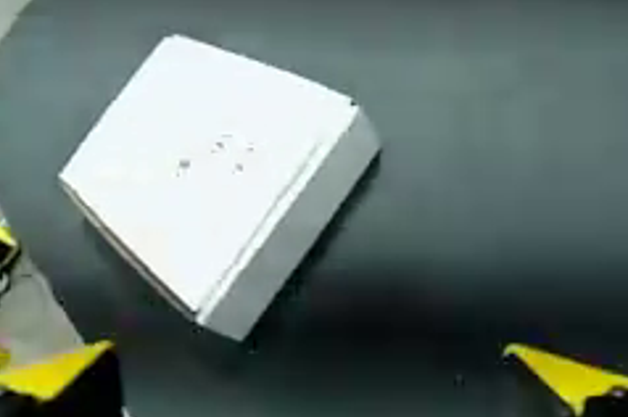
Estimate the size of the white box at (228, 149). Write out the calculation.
Real span ≈ 14.7 cm
Opposite edges: (142, 270), (286, 71)
Span in the image = √((286 - 142)² + (270 - 71)²) = 246 px
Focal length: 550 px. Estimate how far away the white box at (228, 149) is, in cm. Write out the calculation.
Distance = focal length · real span / span in the image = 550 · 14.7 / 246 = 32.9 cm
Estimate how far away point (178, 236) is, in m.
0.309
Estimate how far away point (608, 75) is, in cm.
27.5
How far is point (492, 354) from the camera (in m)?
0.233
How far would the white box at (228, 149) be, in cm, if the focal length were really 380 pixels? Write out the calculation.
Distance = focal length · real span / span in the image = 380 · 14.7 / 246 = 22.7 cm
